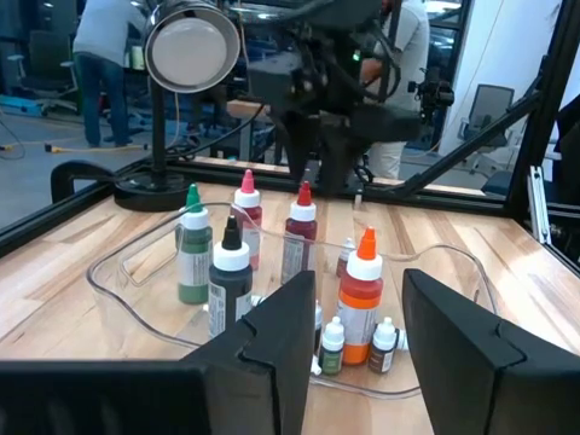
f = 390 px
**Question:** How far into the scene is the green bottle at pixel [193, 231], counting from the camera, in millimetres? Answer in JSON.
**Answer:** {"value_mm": 366}

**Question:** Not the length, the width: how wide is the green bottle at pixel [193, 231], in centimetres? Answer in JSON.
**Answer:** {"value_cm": 3.3}

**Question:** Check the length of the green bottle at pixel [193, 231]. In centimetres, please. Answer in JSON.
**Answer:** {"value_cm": 12.0}

